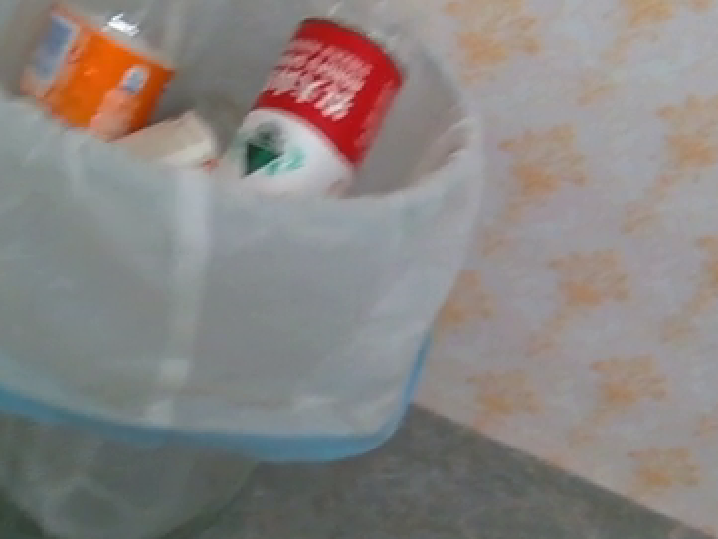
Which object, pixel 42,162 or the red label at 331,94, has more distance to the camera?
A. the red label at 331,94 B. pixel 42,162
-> A. the red label at 331,94
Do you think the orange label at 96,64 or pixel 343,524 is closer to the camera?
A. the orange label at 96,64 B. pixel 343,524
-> A. the orange label at 96,64
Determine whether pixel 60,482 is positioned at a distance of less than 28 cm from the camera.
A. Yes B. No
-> B. No
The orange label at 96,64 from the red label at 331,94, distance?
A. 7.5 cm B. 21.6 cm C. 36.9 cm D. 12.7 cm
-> D. 12.7 cm
